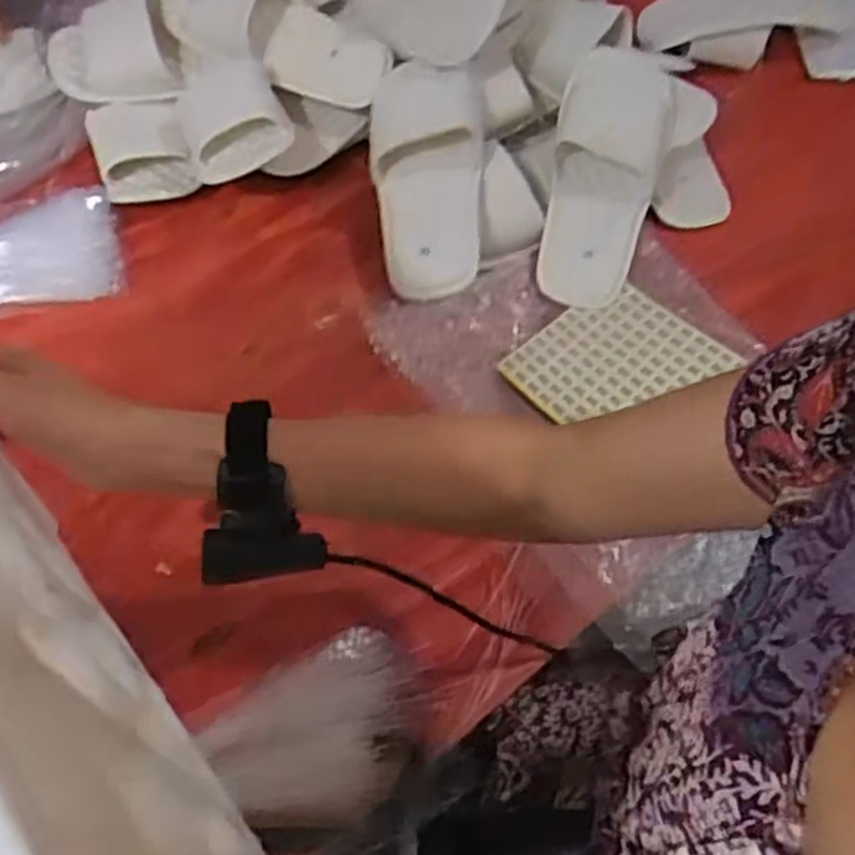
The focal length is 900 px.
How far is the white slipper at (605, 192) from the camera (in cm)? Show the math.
Opposite edges: (628, 48), (590, 307)
Real size across the view ≈ 23.8 cm
Size in pixels = √((628 - 590)² + (307 - 48)²) = 262 px
Depth = focal length × real size / size in pixels = 900 × 23.8 / 262 = 81.8 cm
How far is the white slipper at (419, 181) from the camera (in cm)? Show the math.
Opposite edges: (425, 65), (425, 301)
Real size across the view ≈ 20.3 cm
Size in pixels = 301 - 65 = 236 px
Depth = focal length × real size / size in pixels = 900 × 20.3 / 236 = 77.4 cm
